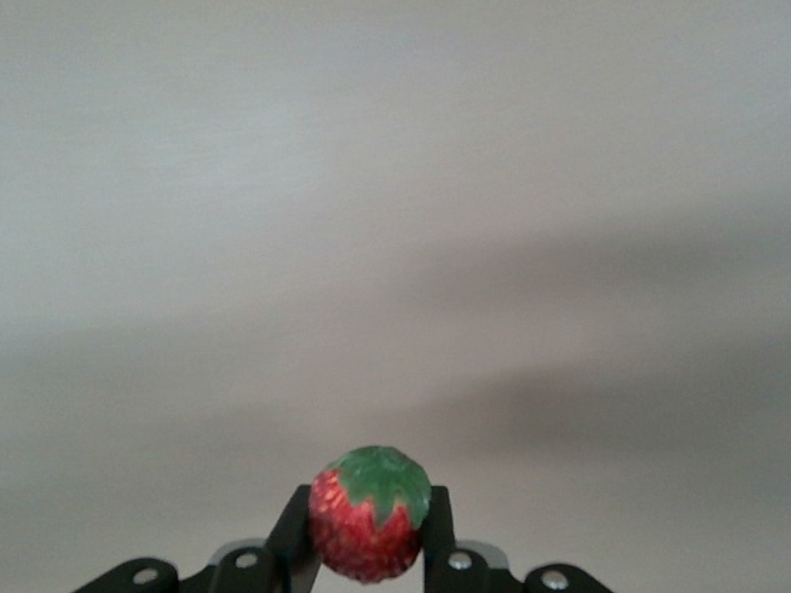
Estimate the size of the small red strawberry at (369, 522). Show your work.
Real span ≈ 3.3 cm
Endpoints: (369, 446), (369, 582)
Apparent span = 582 − 446 = 136 px
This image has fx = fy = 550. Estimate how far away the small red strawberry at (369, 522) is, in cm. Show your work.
Distance from the camera = focal length × real span / apparent span = 550 × 3.3 / 136 = 13.3 cm
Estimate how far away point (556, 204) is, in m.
0.234
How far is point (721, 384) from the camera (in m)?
0.246
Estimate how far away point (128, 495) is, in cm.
28.3
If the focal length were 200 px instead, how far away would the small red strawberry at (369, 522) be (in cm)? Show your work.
Distance from the camera = focal length × real span / apparent span = 200 × 3.3 / 136 = 4.9 cm
